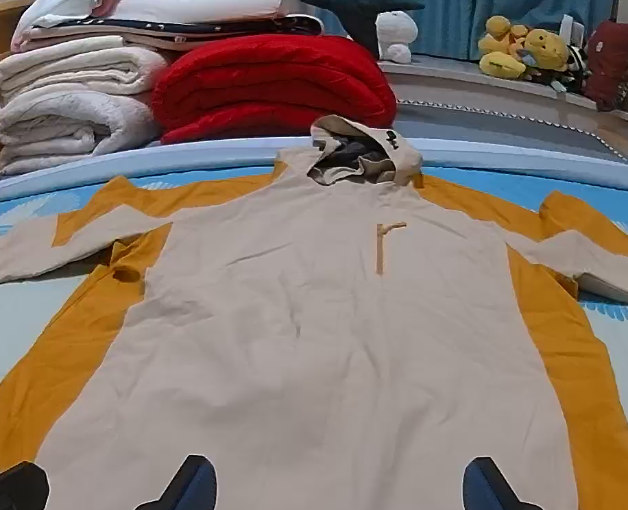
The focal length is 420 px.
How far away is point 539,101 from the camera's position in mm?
1299

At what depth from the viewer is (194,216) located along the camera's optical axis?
60.7 cm

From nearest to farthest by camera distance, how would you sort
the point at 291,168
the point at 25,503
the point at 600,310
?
the point at 25,503 → the point at 600,310 → the point at 291,168

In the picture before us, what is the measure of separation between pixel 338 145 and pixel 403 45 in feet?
2.755

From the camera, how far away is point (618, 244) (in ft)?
1.775

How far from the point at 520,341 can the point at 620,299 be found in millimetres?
205

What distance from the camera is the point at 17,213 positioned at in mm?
791

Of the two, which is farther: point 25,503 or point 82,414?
point 82,414

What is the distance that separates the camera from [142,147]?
104.1 centimetres

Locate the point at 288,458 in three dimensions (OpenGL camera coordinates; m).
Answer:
(-0.019, -0.141, -0.273)

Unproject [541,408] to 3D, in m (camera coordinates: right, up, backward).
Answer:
(0.190, -0.120, -0.299)

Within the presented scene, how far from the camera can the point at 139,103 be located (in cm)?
98.2

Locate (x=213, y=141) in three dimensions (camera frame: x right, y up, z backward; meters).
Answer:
(-0.230, 0.269, -0.944)

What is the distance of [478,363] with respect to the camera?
35.1 cm

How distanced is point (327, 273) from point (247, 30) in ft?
2.602

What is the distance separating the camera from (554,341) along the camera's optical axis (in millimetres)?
374

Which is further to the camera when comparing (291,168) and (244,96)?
(244,96)

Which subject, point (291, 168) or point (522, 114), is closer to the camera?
point (291, 168)

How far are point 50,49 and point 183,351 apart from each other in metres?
1.071

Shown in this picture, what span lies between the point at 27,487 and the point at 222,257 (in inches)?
16.87

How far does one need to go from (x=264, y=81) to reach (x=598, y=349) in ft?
2.765

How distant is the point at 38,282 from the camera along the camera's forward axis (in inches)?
20.55

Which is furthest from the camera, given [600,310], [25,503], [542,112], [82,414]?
[542,112]
